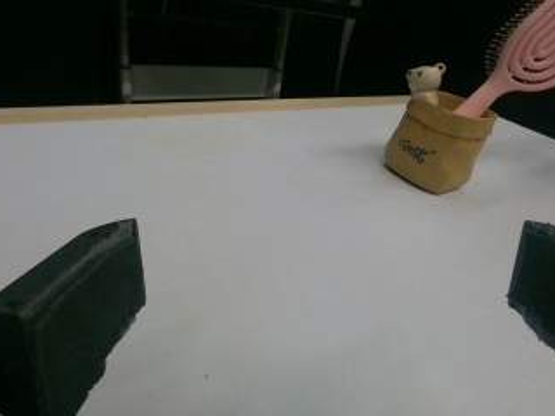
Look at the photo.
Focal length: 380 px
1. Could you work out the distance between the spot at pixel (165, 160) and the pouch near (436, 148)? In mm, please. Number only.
236
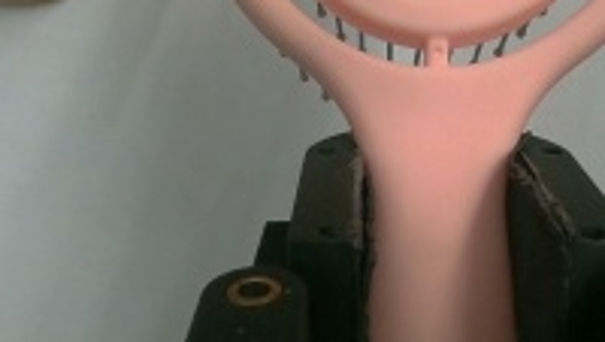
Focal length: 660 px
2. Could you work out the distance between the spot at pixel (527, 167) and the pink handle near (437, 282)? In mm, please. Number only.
18
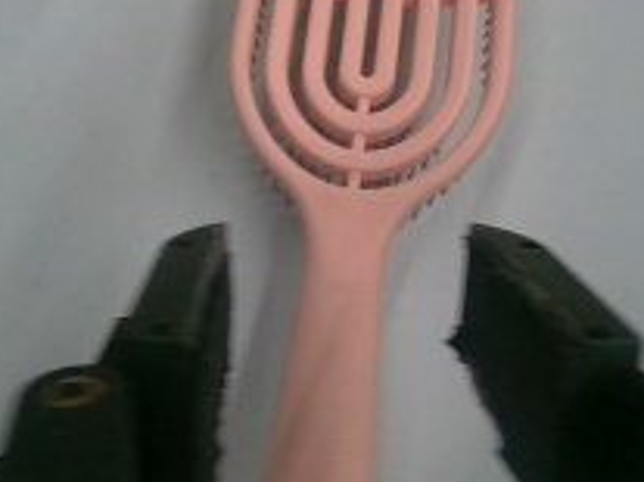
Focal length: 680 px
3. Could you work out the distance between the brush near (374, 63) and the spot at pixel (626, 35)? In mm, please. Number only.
101
